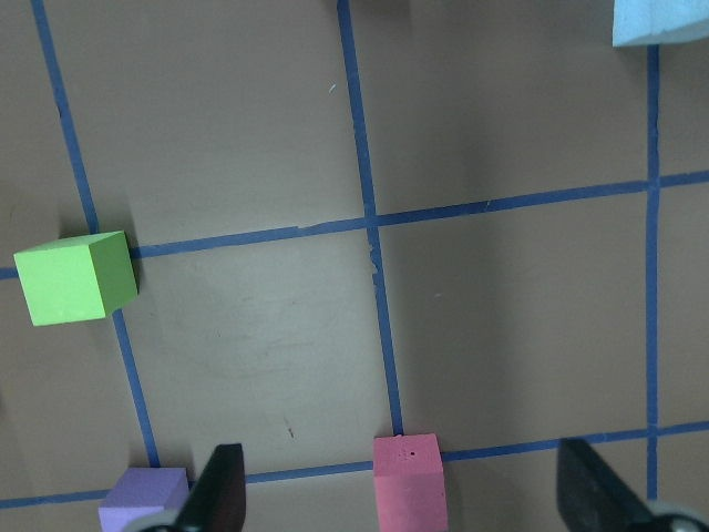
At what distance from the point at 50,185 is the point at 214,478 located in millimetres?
408

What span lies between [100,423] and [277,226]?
262 mm

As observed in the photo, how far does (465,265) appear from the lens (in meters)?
0.45

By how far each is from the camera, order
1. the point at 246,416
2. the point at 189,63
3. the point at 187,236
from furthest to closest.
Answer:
the point at 246,416 > the point at 187,236 > the point at 189,63

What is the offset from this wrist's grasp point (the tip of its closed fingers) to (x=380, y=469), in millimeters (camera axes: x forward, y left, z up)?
(288, -8, -118)

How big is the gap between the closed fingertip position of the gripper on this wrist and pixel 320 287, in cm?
30.5

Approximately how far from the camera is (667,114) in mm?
420

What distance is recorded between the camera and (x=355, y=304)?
18.20 inches

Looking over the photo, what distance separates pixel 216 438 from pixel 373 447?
0.15m

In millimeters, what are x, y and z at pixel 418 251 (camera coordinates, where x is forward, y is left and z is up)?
(450, -53, 15)

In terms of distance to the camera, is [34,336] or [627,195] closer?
[627,195]

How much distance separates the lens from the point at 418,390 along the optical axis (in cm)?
48.2

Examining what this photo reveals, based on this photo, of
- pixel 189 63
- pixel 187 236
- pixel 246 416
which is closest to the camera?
pixel 189 63

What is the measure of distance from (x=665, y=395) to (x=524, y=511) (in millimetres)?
176

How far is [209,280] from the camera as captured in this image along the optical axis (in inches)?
18.07

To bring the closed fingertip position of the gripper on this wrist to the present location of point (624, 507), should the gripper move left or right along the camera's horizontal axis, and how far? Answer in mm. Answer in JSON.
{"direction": "right", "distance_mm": 45}

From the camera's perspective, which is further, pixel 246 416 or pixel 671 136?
pixel 246 416

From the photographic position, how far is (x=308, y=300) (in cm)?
46.2

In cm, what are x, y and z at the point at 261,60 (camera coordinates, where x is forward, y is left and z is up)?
(41.4, 7.7, 16.7)

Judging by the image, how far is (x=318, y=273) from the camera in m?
0.46

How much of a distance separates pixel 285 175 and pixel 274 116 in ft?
0.16

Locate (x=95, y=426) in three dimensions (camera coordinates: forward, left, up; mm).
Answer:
(495, 252, -152)

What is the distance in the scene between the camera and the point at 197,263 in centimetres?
45.5

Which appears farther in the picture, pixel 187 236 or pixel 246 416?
pixel 246 416

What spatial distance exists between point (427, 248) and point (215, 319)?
201 millimetres

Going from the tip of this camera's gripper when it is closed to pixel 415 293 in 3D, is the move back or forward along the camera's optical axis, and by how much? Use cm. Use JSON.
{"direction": "forward", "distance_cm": 29.9}

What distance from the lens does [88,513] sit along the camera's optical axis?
51.8 cm
